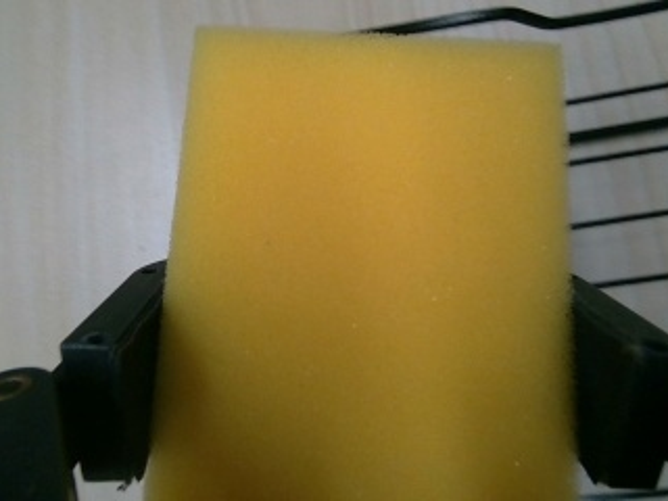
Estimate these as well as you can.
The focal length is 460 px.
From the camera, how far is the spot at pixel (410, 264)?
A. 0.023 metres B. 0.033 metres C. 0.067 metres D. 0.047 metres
C.

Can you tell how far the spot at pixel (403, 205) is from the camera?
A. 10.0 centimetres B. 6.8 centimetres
B.

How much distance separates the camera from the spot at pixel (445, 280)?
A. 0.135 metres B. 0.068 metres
B.

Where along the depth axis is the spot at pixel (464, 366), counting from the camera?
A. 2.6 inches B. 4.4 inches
A.

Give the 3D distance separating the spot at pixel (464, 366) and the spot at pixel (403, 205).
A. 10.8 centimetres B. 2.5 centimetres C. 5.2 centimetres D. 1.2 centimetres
B.

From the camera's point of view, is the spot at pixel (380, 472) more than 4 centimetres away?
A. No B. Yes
B.

